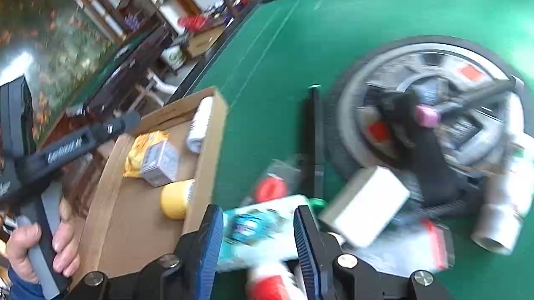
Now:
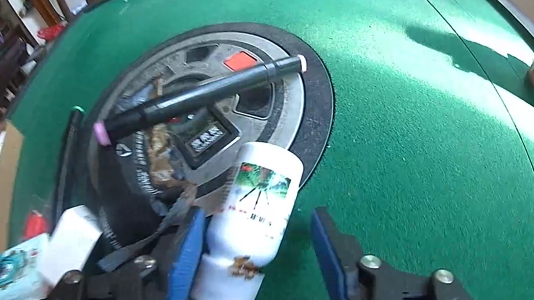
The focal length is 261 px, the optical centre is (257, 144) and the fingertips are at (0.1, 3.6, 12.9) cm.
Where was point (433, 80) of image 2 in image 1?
out of view
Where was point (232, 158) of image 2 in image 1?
[487, 147]
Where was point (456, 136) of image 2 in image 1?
out of view
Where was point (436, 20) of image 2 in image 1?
out of view
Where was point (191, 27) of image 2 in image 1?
[410, 33]
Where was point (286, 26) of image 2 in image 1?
[491, 47]
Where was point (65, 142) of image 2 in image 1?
[309, 116]
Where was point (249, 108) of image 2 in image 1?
[489, 111]
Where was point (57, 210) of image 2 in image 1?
[317, 174]
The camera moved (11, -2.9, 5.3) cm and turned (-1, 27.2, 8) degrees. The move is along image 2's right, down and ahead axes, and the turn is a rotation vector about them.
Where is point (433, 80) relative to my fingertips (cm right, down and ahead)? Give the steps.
In image 1: out of view, so can't triangulate
Depth by eye ~ 16.3 cm
Right of the camera ~ 13.5 cm
Down from the camera ~ -5.0 cm
From the fingertips = (right, down, depth) - fingertips = (13.5, -5.0, 16.3) - (0.1, 3.6, 12.9) = (13.4, -8.6, 3.4) cm
Between the fingers? no
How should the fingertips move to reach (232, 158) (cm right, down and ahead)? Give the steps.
In image 1: (487, 147)
Lens distortion: too large to triangulate
Depth by eye ~ 16.5 cm
Right of the camera = (x - centre x) * depth / focal length = (232 - 257) * 16.5 / 261 = -1.6 cm
Down from the camera = (y - centre y) * depth / focal length = (158 - 144) * 16.5 / 261 = 0.9 cm
From the fingertips = (right, down, depth) - fingertips = (-1.6, 0.9, 16.5) - (0.1, 3.6, 12.9) = (-1.7, -2.7, 3.6) cm
Between the fingers? no
